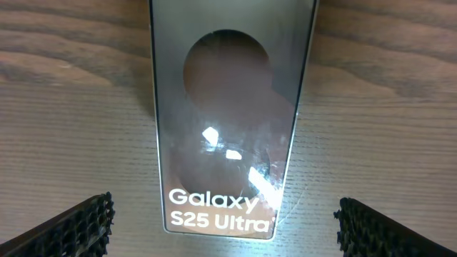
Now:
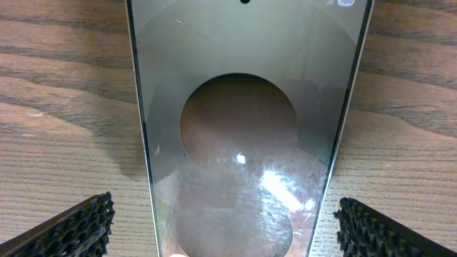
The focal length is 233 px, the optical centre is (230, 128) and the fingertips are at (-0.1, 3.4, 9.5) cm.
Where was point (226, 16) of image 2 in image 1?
out of view
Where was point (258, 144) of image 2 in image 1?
[243, 88]
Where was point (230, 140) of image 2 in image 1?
[221, 85]
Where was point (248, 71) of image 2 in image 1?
[235, 27]
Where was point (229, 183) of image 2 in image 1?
[221, 122]
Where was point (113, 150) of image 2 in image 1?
[128, 98]
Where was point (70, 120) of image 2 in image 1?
[93, 71]
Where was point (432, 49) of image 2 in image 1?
[368, 18]
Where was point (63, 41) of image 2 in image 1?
[93, 5]
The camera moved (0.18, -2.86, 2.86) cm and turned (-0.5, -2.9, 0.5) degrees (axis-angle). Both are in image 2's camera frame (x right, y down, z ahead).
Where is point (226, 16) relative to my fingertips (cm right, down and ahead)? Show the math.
Same point in image 1: out of view, so can't triangulate
Estimated depth ≈ 8.0 cm
Right of the camera = (x − centre x) × depth ÷ focal length = (226 − 230) × 8.0 ÷ 233 = -0.1 cm
Down from the camera = (y − centre y) × depth ÷ focal length = (16 − 128) × 8.0 ÷ 233 = -3.8 cm
From the fingertips = (right, down, depth) − fingertips = (-0.1, -3.8, 8.0) − (-0.1, 3.4, 9.5) = (0.0, -7.2, -1.5) cm
If I closed now, would that point be between the fingertips? no
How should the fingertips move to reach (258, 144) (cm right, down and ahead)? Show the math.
Same point in image 1: (243, 88)
Lens distortion: small
Corrected for the turn = (243, 88) rotated by (0.5, 2.9, -0.5) degrees = (255, 86)
Disparity in y = 86 − 144 = -58 px
Pixels from centre = 86 − 128 = -42 px
Depth = (focal length × move down − pixels from centre × move ahead) ÷ disparity = (233 × (-2.86) − (-42) × 2.86) ÷ (-58) = (-666.38 − (-120.12)) ÷ (-58) = -546.26 ÷ (-58) = 9.4 cm
Right of the camera = (x − centre x) × depth ÷ focal length = (258 − 230) × 9.4 ÷ 233 = 1.1 cm
Down from the camera = (y − centre y) × depth ÷ focal length = (144 − 128) × 9.4 ÷ 233 = 0.6 cm
From the fingertips = (right, down, depth) − fingertips = (1.1, 0.6, 9.4) − (-0.1, 3.4, 9.5) = (1.2, -2.8, -0.1) cm
If I closed now, would that point be between the fingertips? no
